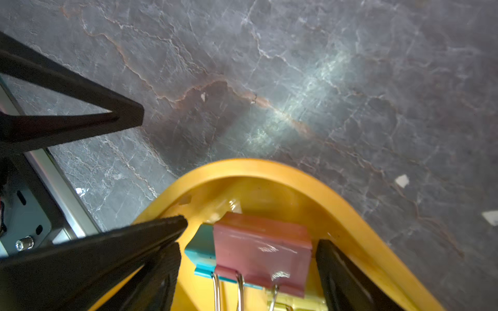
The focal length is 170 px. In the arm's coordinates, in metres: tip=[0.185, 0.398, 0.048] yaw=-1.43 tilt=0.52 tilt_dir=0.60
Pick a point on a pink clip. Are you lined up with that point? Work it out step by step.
Pink clip: pixel (262, 250)
Where the gripper would land: (246, 252)
Offset right in the picture ≈ 0.008 m
Offset up in the picture ≈ 0.003 m
Picture right, in the arm's axes = (cos(yaw), sin(yaw)) = (cos(-1.43), sin(-1.43)) = (0.140, -0.990)
Picture up, in the arm's axes = (-sin(yaw), cos(yaw)) = (0.990, 0.140)
Move = offset right × picture right + offset up × picture up = 0.008 × (0.140, -0.990) + 0.003 × (0.990, 0.140) = (0.004, -0.007) m
New position = tip + move = (0.185, 0.398) + (0.004, -0.007) = (0.189, 0.391) m
Distance to move = √(0.004² + (-0.007)²) = 0.008 m
Lined up (within 0.02 m)? 0.008 < 0.02, so yes
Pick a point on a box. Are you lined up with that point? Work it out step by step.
Box: pixel (250, 165)
Where the gripper would land: (246, 252)
Offset right in the picture ≈ 0.009 m
Offset up in the picture ≈ 0.046 m
Picture right, in the arm's axes = (cos(yaw), sin(yaw)) = (cos(-1.43), sin(-1.43)) = (0.140, -0.990)
Picture up, in the arm's axes = (-sin(yaw), cos(yaw)) = (0.990, 0.140)
Move = offset right × picture right + offset up × picture up = 0.009 × (0.140, -0.990) + 0.046 × (0.990, 0.140) = (0.047, -0.002) m
New position = tip + move = (0.185, 0.398) + (0.047, -0.002) = (0.232, 0.396) m
Distance to move = √(0.047² + (-0.002)²) = 0.047 m
Lined up (within 0.02 m)? 0.047 ≥ 0.02, so no
